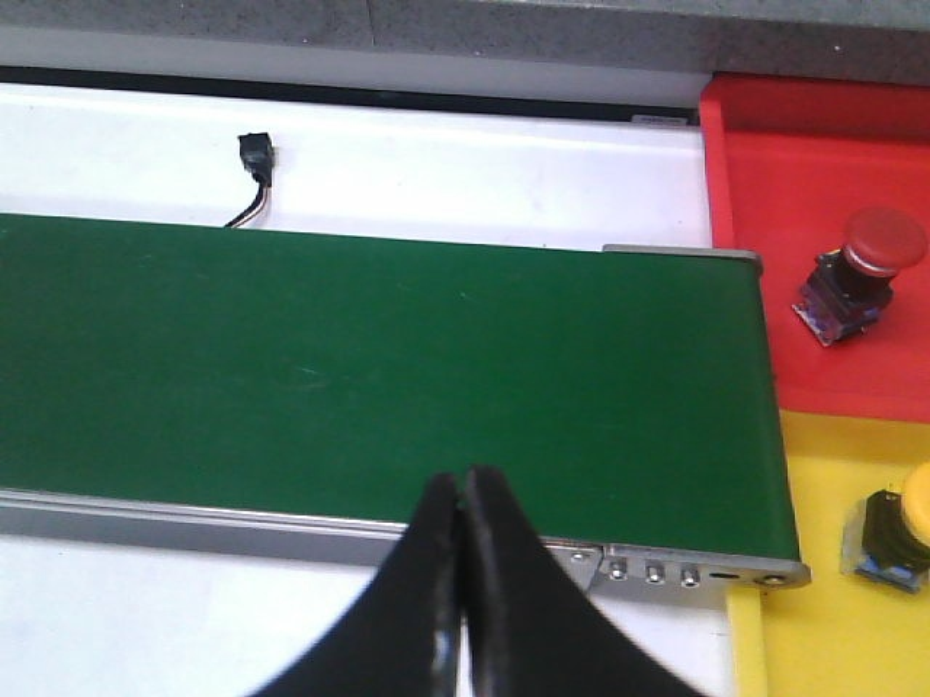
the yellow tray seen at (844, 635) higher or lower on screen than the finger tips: lower
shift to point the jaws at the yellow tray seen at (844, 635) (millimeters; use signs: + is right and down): [169, 172]
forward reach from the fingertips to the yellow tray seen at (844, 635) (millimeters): 160
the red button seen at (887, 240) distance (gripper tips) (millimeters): 319
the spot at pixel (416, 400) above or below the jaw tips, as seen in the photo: above
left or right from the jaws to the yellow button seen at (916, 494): right
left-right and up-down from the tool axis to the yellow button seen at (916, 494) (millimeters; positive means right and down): [176, 90]
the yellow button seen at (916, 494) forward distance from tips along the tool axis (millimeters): 149
